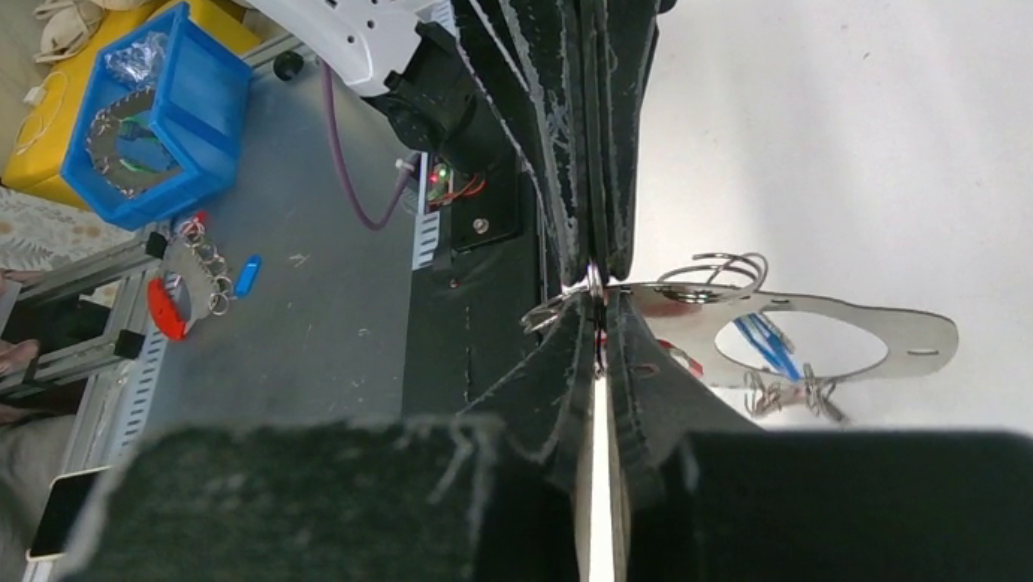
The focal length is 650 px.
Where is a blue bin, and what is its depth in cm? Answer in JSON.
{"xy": [204, 80], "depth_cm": 77.7}
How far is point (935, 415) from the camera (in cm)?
37.2
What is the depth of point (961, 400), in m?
0.369
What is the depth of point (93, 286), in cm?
80.4
